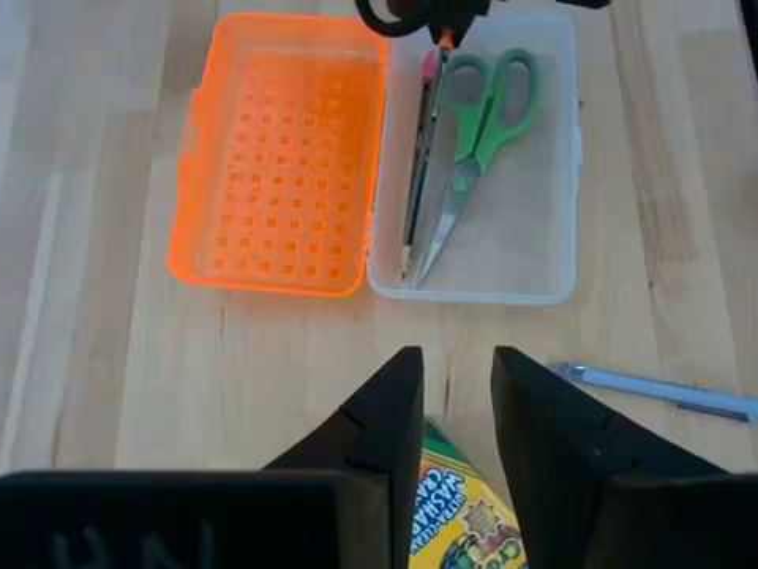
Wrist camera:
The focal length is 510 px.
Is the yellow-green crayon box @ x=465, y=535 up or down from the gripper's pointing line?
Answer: down
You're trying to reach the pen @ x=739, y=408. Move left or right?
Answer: right
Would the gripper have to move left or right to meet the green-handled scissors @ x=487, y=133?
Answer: right
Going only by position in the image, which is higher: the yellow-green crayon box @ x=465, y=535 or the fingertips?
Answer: the fingertips
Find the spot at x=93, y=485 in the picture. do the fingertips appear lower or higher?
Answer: higher
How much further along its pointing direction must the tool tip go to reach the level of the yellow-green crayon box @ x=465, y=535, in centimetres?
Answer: 12.7 centimetres
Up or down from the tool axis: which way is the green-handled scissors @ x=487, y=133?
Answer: up
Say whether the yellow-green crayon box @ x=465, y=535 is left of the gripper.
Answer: no
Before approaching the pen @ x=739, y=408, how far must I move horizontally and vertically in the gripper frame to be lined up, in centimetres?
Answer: 18.9 centimetres to the right, then 11.6 centimetres down
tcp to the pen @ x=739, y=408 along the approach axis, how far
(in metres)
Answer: 0.167 metres
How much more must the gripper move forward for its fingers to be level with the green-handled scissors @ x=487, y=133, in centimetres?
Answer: 29.6 centimetres
